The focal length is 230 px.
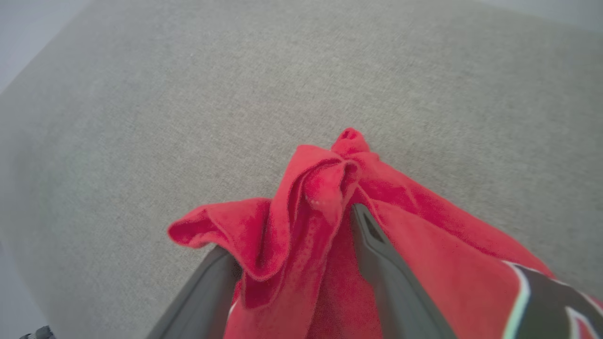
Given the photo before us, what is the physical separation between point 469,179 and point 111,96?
337mm

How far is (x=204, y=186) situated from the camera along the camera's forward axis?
0.176 meters

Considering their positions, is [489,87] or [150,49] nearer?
[489,87]

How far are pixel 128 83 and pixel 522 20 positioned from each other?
38.4 centimetres

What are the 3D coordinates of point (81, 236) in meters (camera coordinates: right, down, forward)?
(-0.190, 0.057, 0.197)

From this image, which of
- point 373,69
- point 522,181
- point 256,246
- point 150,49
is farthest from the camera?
point 150,49

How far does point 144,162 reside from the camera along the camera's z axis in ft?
0.656

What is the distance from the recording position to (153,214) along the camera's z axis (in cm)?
18.0

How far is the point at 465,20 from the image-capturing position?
201mm

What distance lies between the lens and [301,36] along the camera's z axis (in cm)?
22.2

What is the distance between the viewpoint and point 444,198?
13.9 centimetres

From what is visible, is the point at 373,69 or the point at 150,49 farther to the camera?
the point at 150,49

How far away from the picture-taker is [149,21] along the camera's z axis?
303mm

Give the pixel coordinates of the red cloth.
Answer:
(321,202)

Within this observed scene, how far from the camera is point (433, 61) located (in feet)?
0.594

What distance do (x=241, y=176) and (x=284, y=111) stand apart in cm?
6.1

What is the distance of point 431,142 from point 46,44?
0.640 m

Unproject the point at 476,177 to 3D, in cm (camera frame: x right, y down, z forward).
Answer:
(10.6, 0.4, 14.0)
